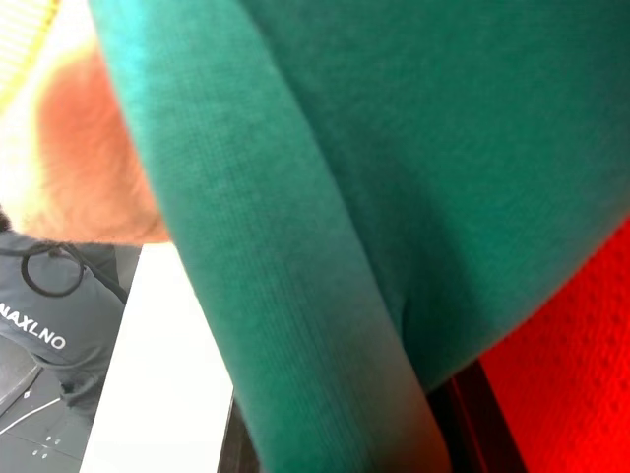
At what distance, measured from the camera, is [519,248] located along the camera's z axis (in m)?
0.060

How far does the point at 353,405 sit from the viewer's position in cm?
5.1

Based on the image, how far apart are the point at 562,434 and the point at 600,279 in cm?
4.0

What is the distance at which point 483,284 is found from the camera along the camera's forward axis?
0.202 feet

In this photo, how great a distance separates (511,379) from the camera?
0.096 meters

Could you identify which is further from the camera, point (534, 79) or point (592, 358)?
point (592, 358)

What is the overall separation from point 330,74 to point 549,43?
31mm

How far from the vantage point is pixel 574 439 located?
0.087 metres

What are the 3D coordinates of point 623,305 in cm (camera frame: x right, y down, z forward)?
(7.8, 1.7, 9.5)

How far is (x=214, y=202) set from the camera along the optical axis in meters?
0.051

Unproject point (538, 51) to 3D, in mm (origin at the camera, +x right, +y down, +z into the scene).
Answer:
(32, -26, 54)

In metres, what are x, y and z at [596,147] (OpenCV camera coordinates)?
(0.043, -0.013, 0.057)

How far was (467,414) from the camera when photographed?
63 mm

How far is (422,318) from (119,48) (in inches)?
2.36

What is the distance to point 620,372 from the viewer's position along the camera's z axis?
0.330 ft

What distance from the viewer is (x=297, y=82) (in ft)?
0.173

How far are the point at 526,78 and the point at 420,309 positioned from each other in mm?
38

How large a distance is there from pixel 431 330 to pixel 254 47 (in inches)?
2.00

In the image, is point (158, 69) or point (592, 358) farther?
point (592, 358)

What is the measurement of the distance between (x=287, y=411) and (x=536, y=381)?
0.070 meters
